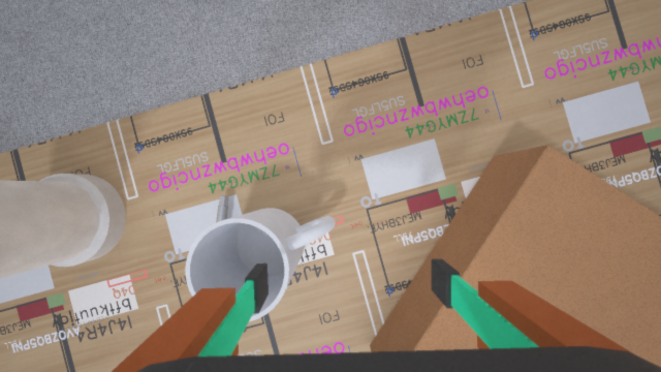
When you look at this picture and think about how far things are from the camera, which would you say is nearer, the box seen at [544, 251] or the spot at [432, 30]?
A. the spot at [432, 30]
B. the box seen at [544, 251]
B.
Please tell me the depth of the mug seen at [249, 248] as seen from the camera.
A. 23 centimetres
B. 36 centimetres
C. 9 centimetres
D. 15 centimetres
A.
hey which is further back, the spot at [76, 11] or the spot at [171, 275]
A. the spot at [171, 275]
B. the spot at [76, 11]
B.
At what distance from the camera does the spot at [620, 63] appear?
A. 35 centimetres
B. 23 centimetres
B.
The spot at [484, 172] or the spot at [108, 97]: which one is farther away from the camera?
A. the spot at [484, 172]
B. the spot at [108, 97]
B.
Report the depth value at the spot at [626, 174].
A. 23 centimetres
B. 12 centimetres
A.
